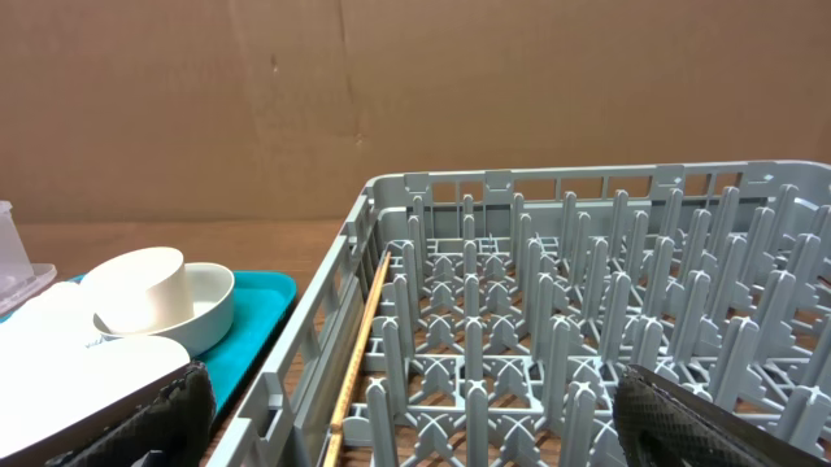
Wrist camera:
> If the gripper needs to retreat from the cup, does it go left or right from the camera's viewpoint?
Right.
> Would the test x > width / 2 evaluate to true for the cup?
No.
